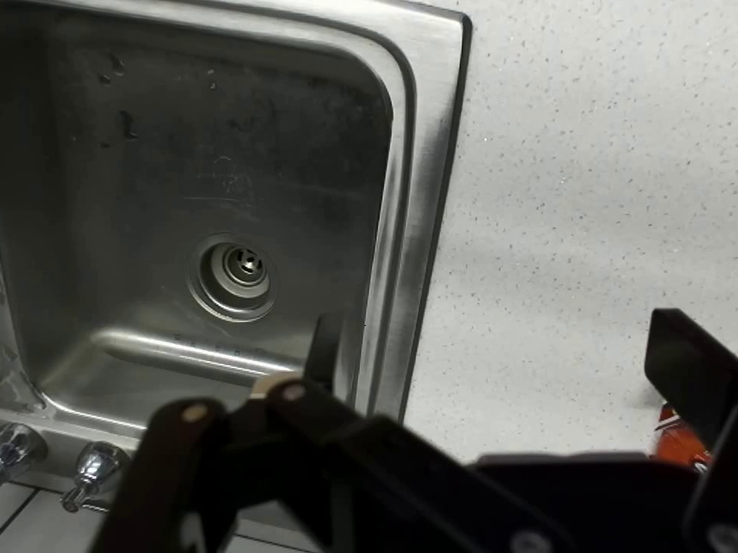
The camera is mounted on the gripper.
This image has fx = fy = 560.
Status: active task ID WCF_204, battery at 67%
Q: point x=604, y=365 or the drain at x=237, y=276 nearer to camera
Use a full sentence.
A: Of point x=604, y=365 and the drain at x=237, y=276, the lower depth value goes to point x=604, y=365.
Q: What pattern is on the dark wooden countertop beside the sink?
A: The countertop isn't dark wood; it's whitish with small speckles
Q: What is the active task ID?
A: WCF_204
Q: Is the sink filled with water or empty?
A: Empty, apart from some drops or marks
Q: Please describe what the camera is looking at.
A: The camera looks down at a stainless steel sink set beside a pale speckled countertop. Shiny tap parts show at the lower left, and a red item is partly hidden at the right. Dark gripper parts cover much of the bottom of the view.
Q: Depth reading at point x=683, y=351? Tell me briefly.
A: Judging by eye, point x=683, y=351 is 0.140 metres from the camera.
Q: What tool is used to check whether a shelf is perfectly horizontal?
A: A spirit level
